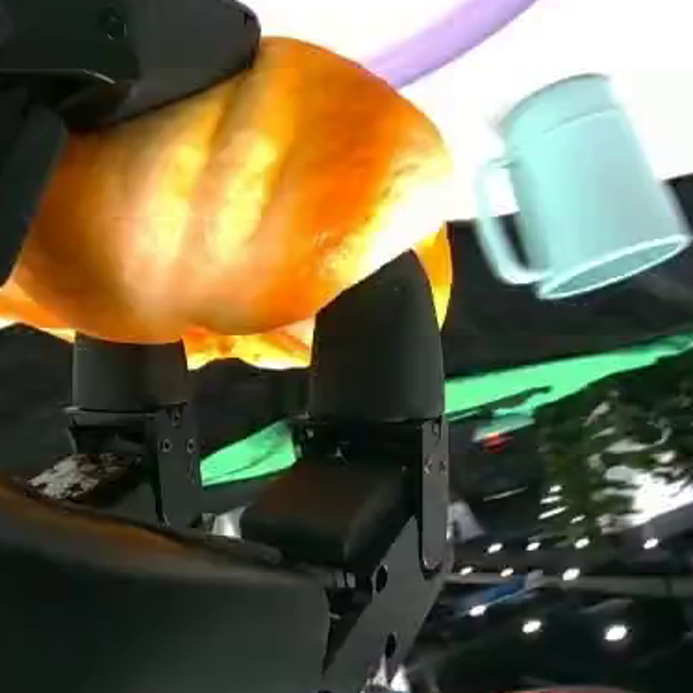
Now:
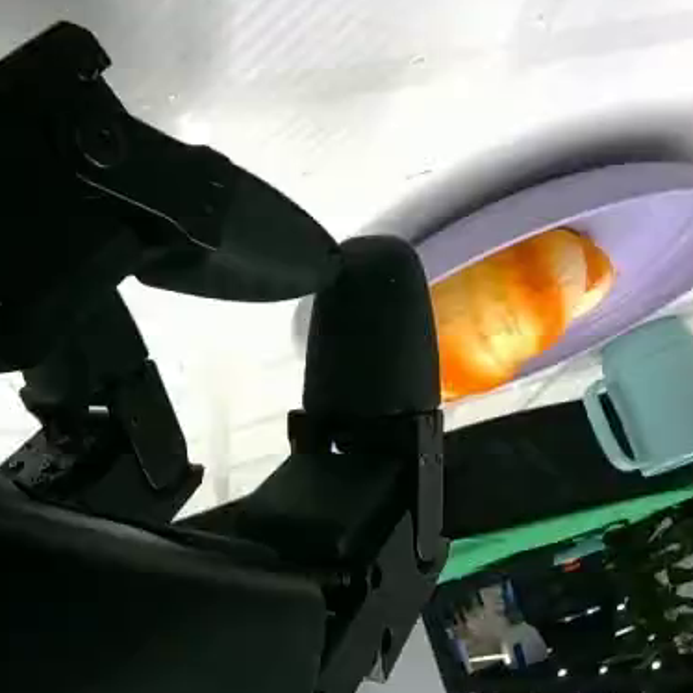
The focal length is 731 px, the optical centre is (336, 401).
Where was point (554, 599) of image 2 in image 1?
[487, 477]
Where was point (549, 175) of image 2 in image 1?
out of view
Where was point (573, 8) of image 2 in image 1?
out of view
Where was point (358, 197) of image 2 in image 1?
out of view
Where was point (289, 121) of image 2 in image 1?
out of view
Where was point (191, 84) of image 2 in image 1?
out of view
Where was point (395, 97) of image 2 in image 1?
out of view
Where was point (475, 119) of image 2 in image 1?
out of view
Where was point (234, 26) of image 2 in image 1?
out of view
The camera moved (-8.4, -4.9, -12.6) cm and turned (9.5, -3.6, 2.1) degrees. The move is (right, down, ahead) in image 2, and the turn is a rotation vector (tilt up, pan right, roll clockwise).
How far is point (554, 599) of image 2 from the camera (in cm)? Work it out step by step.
In image 1: (487, 477)
Lens distortion: small
Without the rotation = (487, 477) rotated by (-9.5, 3.6, -2.1) degrees = (546, 598)
Disparity in x = 546 - 554 = -8 px, too small to triangulate
Estimated depth ≈ 388.7 cm
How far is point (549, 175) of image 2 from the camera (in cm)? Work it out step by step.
In image 1: out of view, so can't triangulate
Estimated depth ≈ 26.1 cm
